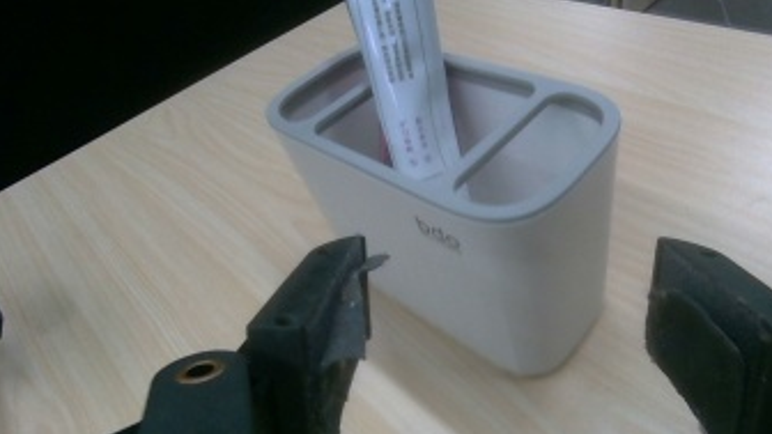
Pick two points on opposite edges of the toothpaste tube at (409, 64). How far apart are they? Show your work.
True span ~ 3.1 cm
Opposite edges: (367, 72), (442, 59)
Span in pixels = sqrt((442 - 367)**2 + (72 - 59)**2) = 76 px
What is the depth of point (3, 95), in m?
0.474
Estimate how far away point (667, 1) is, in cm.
184.9
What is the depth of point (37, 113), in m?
0.495
